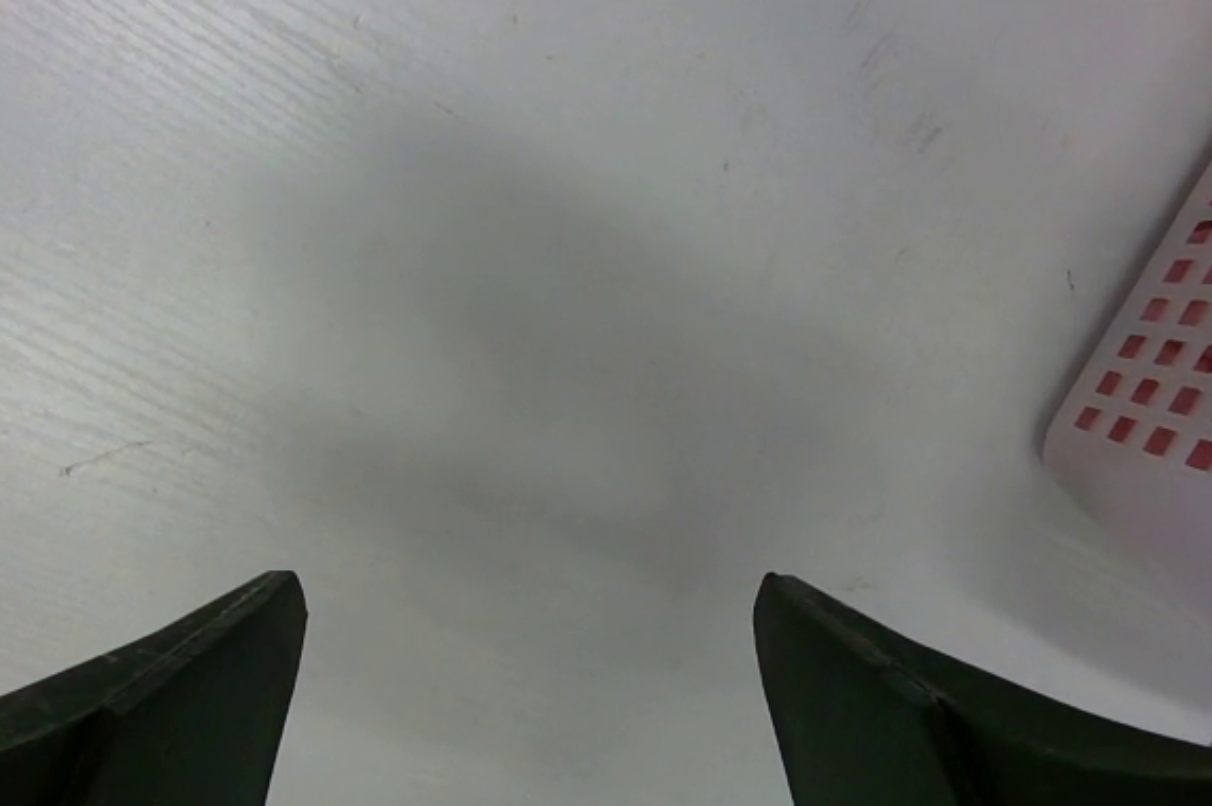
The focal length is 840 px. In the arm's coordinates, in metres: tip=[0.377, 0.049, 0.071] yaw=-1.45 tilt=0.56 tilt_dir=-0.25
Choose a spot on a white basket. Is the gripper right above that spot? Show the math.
White basket: at (1130, 435)
Going straight down, the gripper lands at: (470, 468)
Offset right in the image ≈ 0.156 m
Offset up in the image ≈ 0.008 m
Image right, in the arm's axes = (cos(yaw), sin(yaw)) = (cos(-1.45), sin(-1.45)) = (0.121, -0.993)
Image up, in the arm's axes = (-sin(yaw), cos(yaw)) = (0.993, 0.121)
Move = offset right × image right + offset up × image up = 0.156 × (0.121, -0.993) + 0.008 × (0.993, 0.121) = (0.027, -0.154) m
Target = tip + move = (0.377, 0.049) + (0.027, -0.154) = (0.404, -0.105) m
Distance to move = √(0.027² + (-0.154)²) = 0.156 m
Lined up (within 0.02 m)? 0.156 ≥ 0.02, so no
